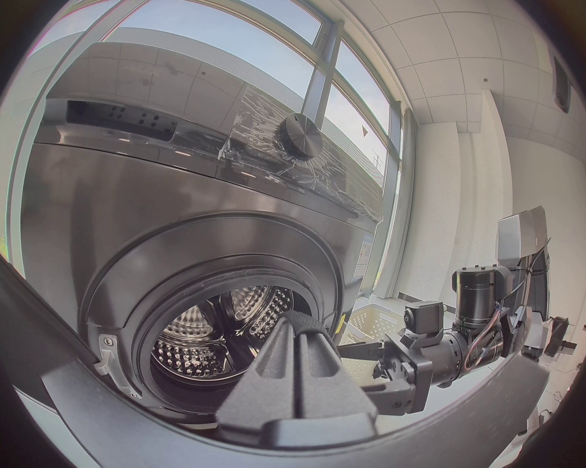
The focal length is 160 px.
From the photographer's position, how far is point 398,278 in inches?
80.14

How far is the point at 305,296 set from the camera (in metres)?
0.250

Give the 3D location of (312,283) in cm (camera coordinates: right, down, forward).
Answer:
(3.2, 8.3, 25.7)

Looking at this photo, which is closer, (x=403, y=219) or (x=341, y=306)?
(x=341, y=306)

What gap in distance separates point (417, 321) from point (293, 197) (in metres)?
0.185

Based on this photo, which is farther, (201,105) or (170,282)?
(170,282)

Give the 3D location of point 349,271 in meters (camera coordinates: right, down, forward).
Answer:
(0.117, 0.080, 0.316)

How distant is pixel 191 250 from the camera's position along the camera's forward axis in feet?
0.463

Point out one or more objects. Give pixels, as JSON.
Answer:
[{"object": "cloth", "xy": [304, 319]}]

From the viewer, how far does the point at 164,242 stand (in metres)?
0.123

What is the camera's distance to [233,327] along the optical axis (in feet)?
1.663

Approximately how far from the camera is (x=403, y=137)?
190.0 cm

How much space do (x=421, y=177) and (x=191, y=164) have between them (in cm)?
281.4

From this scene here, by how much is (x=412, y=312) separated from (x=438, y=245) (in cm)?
244.4

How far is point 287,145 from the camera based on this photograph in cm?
16.1

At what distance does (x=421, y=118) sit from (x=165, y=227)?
342.2 cm

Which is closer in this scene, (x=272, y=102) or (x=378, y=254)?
(x=272, y=102)

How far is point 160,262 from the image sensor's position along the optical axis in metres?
0.123
